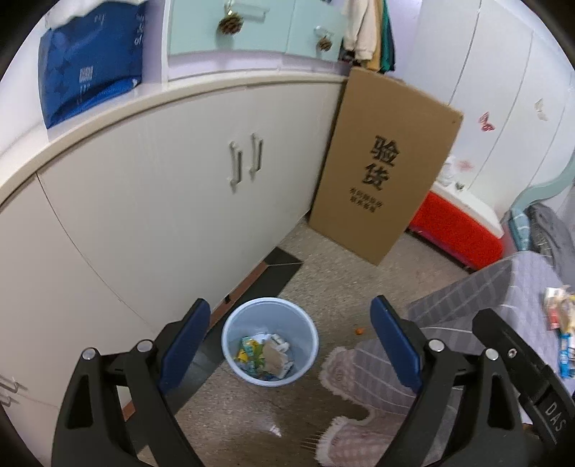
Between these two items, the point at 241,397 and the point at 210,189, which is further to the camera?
the point at 241,397

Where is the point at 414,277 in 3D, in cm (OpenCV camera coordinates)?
(68.6, 20.4, 105.6)

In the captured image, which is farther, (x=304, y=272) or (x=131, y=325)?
(x=304, y=272)

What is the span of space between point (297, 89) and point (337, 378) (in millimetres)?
751

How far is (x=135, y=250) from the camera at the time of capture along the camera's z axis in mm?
319

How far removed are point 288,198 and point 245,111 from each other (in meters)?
0.46

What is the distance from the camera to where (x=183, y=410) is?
526 mm

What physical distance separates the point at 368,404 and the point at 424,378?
0.43 m

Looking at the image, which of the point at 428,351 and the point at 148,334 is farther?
the point at 148,334

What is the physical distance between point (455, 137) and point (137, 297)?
101.1 cm

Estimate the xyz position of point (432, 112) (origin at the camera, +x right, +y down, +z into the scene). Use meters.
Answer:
(0.476, -0.424, 0.530)

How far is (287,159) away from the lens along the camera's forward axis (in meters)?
0.65

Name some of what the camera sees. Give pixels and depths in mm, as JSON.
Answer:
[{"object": "speckled floor", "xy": [323, 280], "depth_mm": 976}, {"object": "cream cabinet", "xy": [144, 216], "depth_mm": 306}]

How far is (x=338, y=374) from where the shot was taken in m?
0.47

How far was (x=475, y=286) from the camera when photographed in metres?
0.28

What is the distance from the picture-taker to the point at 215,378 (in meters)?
0.63

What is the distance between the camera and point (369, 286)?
985 mm

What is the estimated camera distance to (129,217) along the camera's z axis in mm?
280
